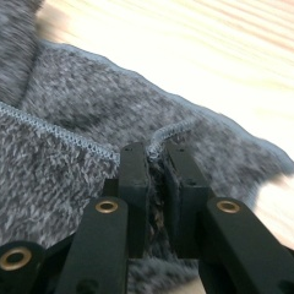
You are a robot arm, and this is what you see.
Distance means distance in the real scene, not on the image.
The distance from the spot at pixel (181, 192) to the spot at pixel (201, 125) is 59 mm.
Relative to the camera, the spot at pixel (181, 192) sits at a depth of 76 mm.
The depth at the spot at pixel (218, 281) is 67 mm.
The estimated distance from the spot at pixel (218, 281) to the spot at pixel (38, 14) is 189 mm.
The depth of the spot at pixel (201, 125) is 127 mm.
